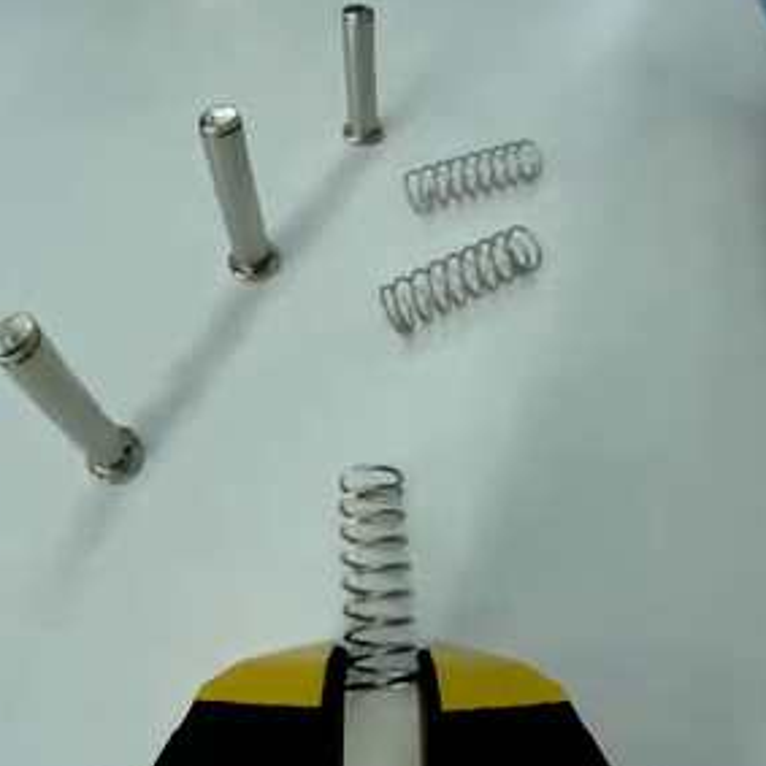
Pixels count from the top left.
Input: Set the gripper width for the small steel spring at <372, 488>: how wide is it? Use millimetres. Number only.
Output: 15
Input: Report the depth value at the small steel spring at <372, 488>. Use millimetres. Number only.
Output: 143
